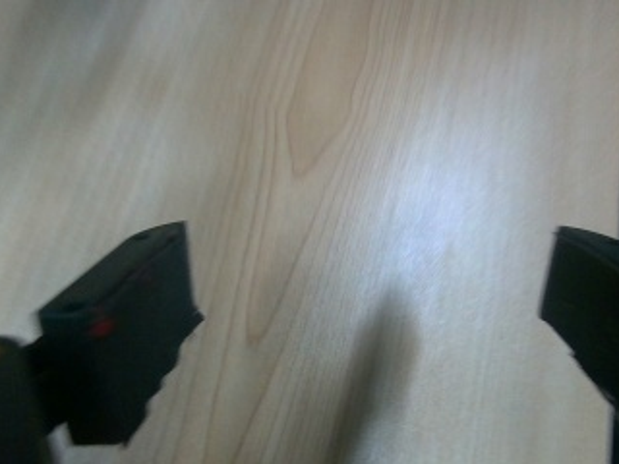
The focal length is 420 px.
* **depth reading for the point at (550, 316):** 0.091 m
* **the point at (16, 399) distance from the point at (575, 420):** 0.157 m
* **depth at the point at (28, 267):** 0.136 m
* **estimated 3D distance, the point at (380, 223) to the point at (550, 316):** 0.068 m
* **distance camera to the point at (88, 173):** 0.145 m
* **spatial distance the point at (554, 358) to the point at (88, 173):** 0.172 m
